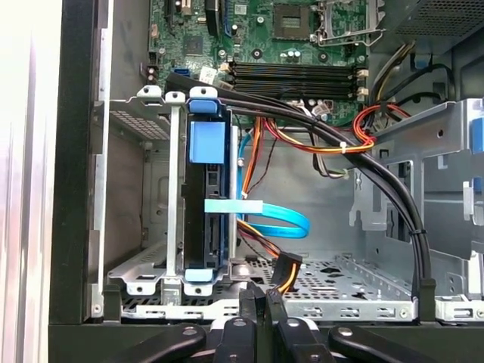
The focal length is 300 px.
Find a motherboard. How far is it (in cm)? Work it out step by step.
Position in the image: (243, 45)
Edge pixels: (149, 63), (365, 63)
Size in the image = 365 - 149 = 216 px
Physical size ~ 24.0 cm
Distance = focal length * physical size / size in the image = 300 * 24.0 / 216 = 33.3 cm
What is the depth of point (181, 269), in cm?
19.2
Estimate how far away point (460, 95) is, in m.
0.334
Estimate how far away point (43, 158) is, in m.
0.338
